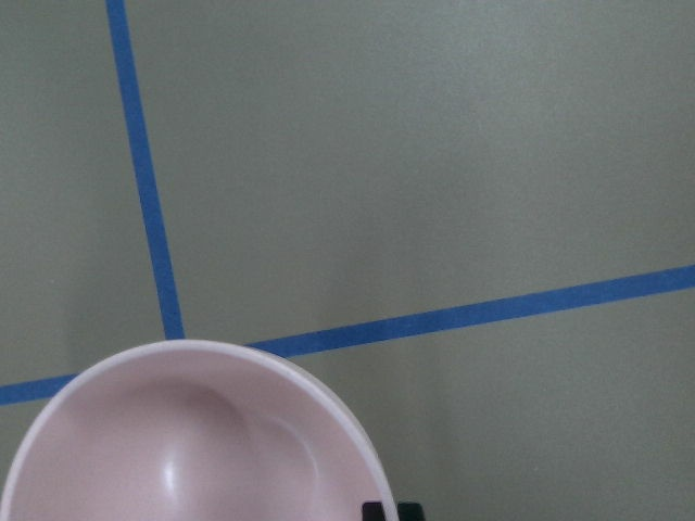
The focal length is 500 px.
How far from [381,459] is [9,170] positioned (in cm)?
24.0

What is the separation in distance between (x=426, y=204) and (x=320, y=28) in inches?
3.98

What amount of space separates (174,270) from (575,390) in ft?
0.66

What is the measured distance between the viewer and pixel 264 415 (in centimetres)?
19.4

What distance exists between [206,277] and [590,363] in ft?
0.61

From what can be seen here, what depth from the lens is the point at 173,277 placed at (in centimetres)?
25.1

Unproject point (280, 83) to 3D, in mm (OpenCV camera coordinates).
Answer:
(-33, -87, 247)

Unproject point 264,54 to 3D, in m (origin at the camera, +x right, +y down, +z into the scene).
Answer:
(-0.041, -0.101, 0.248)

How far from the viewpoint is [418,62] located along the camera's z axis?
24.1 centimetres

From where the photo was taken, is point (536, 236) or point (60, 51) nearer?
point (536, 236)

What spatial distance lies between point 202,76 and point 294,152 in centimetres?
6.1

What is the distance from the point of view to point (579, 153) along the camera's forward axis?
0.23 m

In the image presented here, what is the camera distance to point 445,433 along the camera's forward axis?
236 millimetres

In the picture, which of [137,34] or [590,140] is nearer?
[590,140]

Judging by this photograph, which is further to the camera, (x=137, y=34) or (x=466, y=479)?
(x=137, y=34)

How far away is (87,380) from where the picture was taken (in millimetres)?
165

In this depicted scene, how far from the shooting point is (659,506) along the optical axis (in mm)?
226

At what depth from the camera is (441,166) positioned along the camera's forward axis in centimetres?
23.9

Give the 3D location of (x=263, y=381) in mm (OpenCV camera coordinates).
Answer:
(-31, 45, 182)

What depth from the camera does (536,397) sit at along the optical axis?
0.762 ft

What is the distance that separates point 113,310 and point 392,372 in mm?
143
